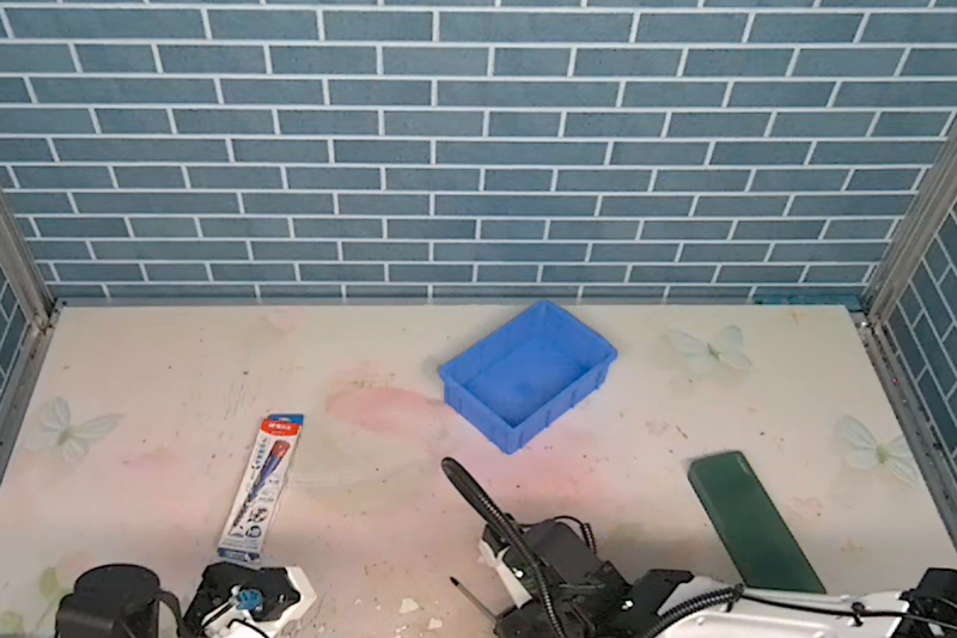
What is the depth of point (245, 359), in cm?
117.3
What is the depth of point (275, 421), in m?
1.081
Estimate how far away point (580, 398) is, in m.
1.112
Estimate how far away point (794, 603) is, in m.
0.569
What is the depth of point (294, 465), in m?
1.058
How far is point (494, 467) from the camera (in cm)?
106.7
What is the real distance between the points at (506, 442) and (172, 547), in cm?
40.4
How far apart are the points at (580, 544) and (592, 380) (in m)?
0.422
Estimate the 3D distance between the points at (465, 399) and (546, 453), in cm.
11.9
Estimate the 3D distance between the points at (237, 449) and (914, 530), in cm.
80.4
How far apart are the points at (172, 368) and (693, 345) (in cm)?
69.8
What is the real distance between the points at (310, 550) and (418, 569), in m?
0.123
